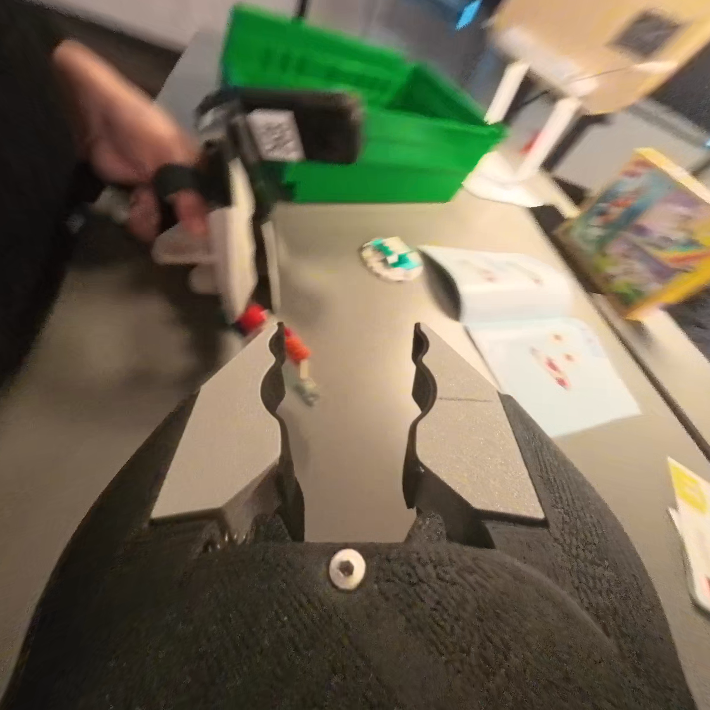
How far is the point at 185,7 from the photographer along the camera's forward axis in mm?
1904

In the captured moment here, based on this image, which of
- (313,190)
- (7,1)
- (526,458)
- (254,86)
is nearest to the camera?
(526,458)

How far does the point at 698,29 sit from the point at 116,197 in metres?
0.630

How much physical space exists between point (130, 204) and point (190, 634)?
261 mm

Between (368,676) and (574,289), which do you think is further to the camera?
(574,289)

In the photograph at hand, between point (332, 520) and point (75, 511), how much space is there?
0.124 metres

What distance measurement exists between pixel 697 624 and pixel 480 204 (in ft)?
1.708

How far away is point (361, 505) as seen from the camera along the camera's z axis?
0.620 feet

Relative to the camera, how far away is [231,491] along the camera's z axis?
0.066 metres

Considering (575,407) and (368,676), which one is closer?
(368,676)

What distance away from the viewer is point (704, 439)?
34.4 cm

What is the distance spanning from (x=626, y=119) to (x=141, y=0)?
3.777 meters

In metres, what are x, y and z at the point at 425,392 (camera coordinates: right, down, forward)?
(0.022, 0.012, 0.100)

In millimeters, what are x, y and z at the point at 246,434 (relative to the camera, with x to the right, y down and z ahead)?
(-28, 20, 79)

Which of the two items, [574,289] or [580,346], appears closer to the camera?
[580,346]

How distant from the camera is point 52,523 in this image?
139 mm

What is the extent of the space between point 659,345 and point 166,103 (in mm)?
711

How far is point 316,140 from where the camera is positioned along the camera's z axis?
0.233 metres

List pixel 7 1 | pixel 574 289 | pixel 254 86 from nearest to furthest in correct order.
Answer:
pixel 7 1, pixel 254 86, pixel 574 289

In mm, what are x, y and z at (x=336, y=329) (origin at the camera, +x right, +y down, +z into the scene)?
(-15, -22, 261)

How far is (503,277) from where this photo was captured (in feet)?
1.161

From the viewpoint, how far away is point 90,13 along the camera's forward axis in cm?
185.7

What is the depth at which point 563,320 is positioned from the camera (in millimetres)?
376
